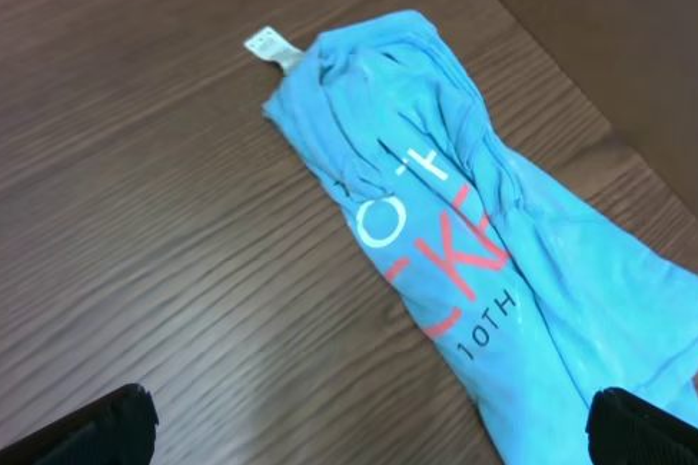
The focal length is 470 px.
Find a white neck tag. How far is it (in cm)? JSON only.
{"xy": [268, 43], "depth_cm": 35.0}
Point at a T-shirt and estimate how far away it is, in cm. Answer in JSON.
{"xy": [489, 229], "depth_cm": 32.9}
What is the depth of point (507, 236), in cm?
33.0
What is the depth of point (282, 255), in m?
0.305
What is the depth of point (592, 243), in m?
0.345
